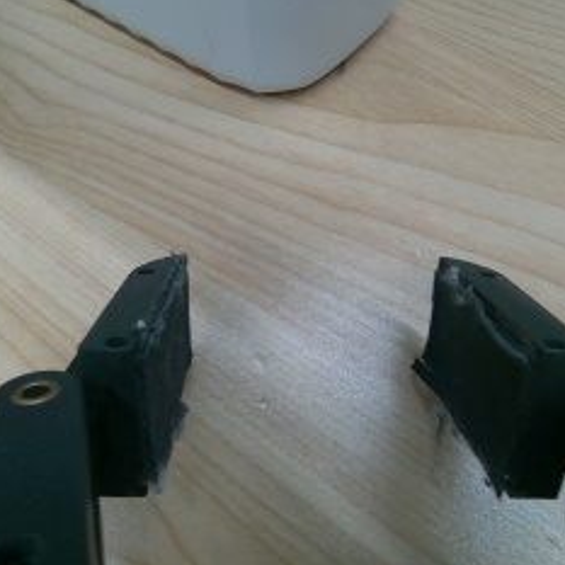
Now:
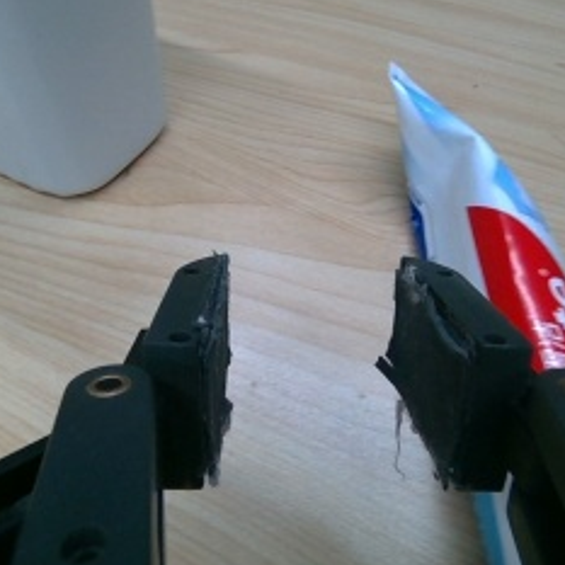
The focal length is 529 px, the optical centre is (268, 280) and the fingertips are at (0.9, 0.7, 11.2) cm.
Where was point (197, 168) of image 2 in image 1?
[442, 75]
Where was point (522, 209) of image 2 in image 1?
out of view
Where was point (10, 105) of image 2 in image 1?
out of view
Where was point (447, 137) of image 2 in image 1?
out of view
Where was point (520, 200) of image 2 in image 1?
out of view
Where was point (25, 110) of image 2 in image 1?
out of view
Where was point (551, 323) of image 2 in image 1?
out of view
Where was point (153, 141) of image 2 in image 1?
[377, 31]
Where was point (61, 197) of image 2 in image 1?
[251, 93]
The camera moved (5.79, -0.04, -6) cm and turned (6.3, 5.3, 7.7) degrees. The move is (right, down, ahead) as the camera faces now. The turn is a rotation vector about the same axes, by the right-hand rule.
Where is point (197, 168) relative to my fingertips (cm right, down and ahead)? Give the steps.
Match in image 1: (442, 75)
Lens distortion: small
Corrected for the turn = (442, 75) rotated by (-6.3, -5.3, -7.7) degrees = (361, 126)
Shift in x = 361 − 197 = 164 px
Pixels from centre = 361 − 268 = 93 px
Depth = (focal length × move right − pixels from centre × move ahead) ÷ shift = (529 × 5.79 − 93 × (-6)) ÷ 164 = (3062.91 − (-558)) ÷ 164 = 3620.91 ÷ 164 = 22.1 cm
Right of the camera = (x − centre x) × depth ÷ focal length = (197 − 268) × 22.1 ÷ 529 = -3.0 cm
Down from the camera = (y − centre y) × depth ÷ focal length = (168 − 280) × 22.1 ÷ 529 = -4.7 cm
From the fingertips = (right, down, depth) − fingertips = (-3.0, -4.7, 22.1) − (0.9, 0.7, 11.2) = (-3.9, -5.4, 10.9) cm
If I closed now, would that point be between the fingertips? no
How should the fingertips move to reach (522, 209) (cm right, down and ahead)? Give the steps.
Match in image 1: out of view, so can't triangulate
Depth ≈ 15.3 cm
Right of the camera = (x − centre x) × depth ÷ focal length = (522 − 268) × 15.3 ÷ 529 = 7.3 cm
Down from the camera = (y − centre y) × depth ÷ focal length = (209 − 280) × 15.3 ÷ 529 = -2.1 cm
From the fingertips = (right, down, depth) − fingertips = (7.3, -2.1, 15.3) − (0.9, 0.7, 11.2) = (6.4, -2.8, 4.1) cm
If I closed now, would that point be between the fingertips? no
